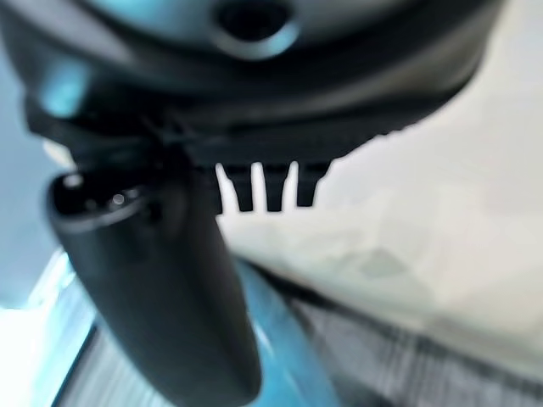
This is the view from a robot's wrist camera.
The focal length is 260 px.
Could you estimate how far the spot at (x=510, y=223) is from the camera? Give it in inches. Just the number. 6.3
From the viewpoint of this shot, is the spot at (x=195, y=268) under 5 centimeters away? No.
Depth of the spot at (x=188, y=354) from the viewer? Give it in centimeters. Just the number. 8.3
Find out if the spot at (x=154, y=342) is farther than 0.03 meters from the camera Yes.
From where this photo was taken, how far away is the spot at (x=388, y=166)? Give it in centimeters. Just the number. 20.6
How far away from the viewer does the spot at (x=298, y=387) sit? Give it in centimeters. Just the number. 28.9
